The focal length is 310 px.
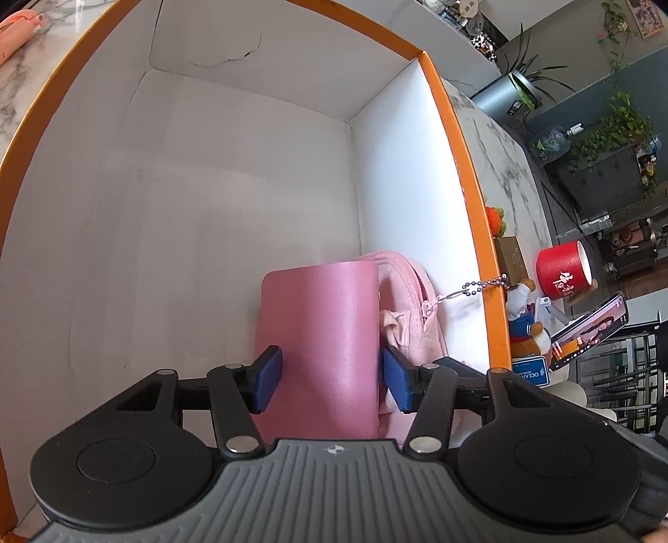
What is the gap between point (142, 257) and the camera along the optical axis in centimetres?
16.5

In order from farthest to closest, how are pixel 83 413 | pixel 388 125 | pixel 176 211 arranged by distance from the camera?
pixel 388 125, pixel 176 211, pixel 83 413

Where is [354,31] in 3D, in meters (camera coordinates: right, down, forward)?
(0.015, -0.188, 0.182)

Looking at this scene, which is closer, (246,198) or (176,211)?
(176,211)

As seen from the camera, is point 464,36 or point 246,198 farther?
point 464,36

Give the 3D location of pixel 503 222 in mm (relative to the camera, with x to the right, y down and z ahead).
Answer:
(212, -71, 347)

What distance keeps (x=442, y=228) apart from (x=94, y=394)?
230mm

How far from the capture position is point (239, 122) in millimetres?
225

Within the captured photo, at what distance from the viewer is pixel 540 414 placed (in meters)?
0.06

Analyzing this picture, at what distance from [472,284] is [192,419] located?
16.9cm

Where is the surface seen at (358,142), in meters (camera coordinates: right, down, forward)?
(0.024, -0.133, 0.284)

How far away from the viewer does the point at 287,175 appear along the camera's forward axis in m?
0.24

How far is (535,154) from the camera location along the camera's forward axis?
6.915 ft

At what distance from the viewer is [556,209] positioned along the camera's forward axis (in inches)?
84.38

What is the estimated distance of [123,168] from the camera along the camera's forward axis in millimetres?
167

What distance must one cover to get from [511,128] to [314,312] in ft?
8.75

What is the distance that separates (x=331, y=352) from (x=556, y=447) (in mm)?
111

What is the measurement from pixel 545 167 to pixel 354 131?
115.25 inches

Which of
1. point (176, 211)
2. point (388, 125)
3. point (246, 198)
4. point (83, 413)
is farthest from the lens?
point (388, 125)

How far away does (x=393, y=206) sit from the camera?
0.740ft

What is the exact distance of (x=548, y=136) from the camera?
1949 millimetres

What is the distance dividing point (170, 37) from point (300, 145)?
15.3cm

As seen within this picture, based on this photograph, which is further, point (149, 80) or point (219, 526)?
point (149, 80)
